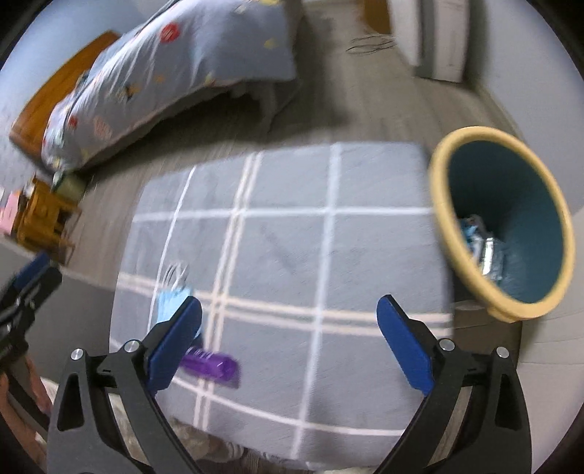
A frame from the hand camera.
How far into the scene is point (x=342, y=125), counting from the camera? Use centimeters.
61.1

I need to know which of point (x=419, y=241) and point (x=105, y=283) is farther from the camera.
point (x=105, y=283)

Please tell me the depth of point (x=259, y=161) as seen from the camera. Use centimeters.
32.1

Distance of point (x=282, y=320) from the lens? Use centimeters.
22.9

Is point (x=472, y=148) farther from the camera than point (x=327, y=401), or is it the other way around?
point (x=472, y=148)

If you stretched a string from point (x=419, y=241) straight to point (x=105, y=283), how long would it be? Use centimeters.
102.3

